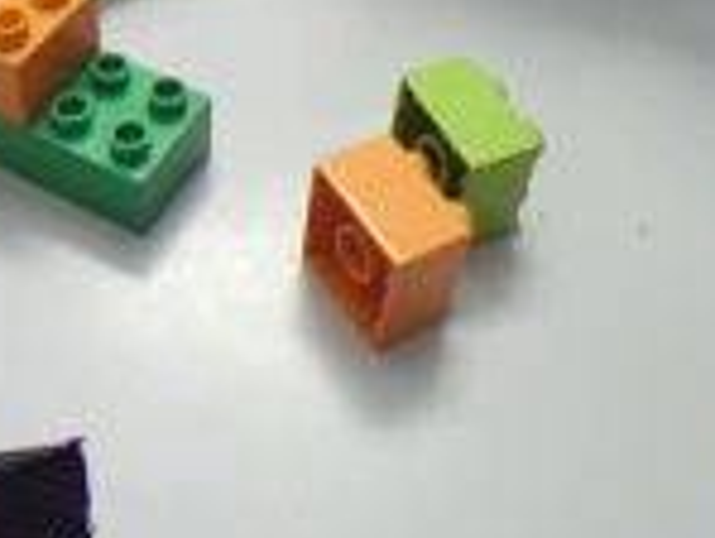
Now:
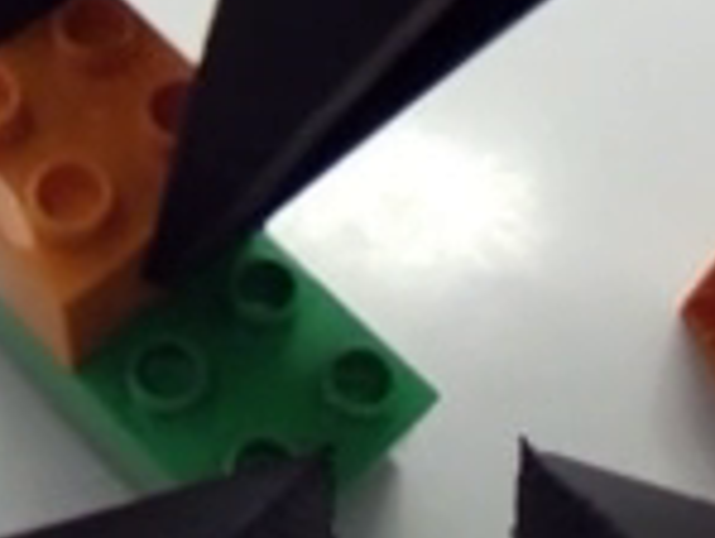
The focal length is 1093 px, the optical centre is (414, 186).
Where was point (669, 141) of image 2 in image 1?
[296, 144]
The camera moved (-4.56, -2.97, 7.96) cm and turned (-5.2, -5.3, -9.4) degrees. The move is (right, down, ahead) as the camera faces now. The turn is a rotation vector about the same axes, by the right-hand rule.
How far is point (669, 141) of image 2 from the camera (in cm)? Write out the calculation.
Match in image 1: (296, 144)
Lens distortion: small
With the camera's turn undone = (296, 144) rotated by (5.2, 5.3, 9.4) degrees = (413, 34)
Disparity in x = 413 - 669 = -256 px
Pixels from centre = 413 - 414 = -1 px
Depth = (focal length * move right - pixels from centre * move ahead) / disparity = (1093 * (-4.56) - (-1) * 7.96) / (-256) = (-4984.08 - (-7.96)) / (-256) = -4976.12 / (-256) = 19.4 cm
